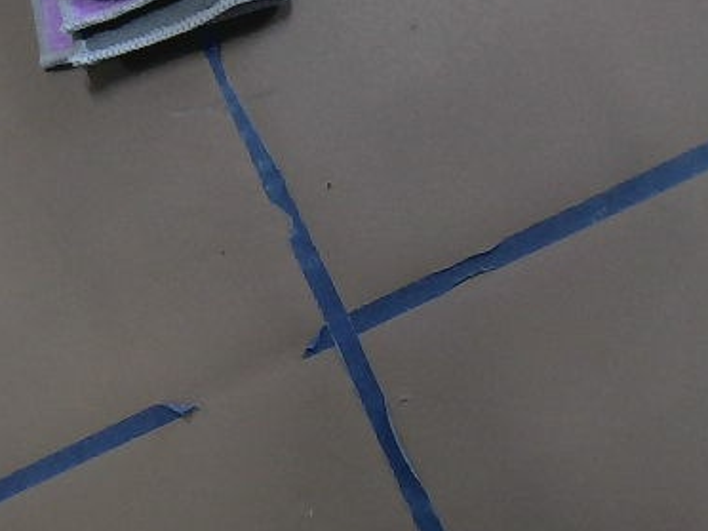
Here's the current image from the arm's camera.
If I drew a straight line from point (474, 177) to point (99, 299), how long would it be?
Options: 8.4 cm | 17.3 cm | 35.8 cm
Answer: 17.3 cm
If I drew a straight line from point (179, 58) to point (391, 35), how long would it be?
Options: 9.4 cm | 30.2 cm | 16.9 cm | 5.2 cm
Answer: 9.4 cm
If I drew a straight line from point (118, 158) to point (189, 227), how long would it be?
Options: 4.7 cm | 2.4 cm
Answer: 4.7 cm
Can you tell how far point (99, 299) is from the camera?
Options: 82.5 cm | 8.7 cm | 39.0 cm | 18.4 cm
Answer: 39.0 cm
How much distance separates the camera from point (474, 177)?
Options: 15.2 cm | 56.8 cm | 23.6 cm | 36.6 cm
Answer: 36.6 cm
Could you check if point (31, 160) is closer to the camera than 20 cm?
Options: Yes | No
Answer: No
